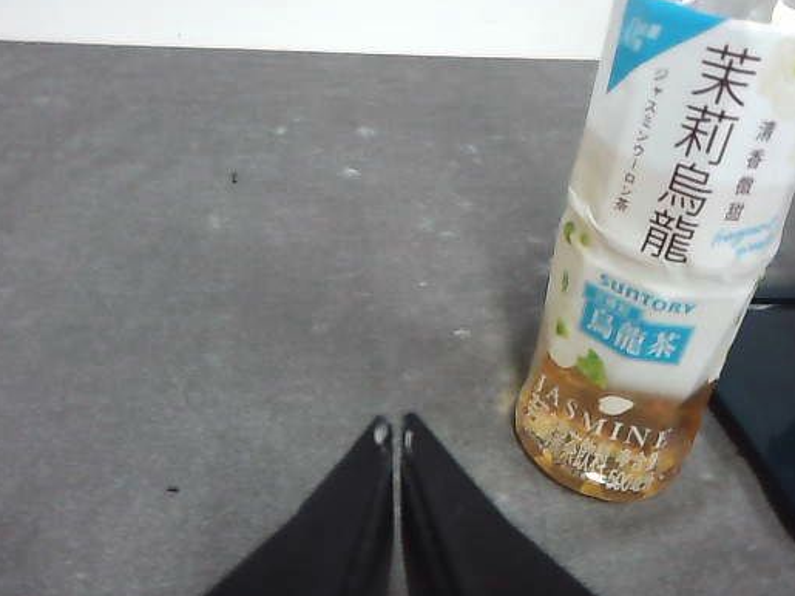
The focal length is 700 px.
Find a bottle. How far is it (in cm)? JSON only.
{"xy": [734, 34], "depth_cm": 16.7}
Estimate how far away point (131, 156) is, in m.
0.468
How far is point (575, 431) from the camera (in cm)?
24.7
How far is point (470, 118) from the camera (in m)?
0.573
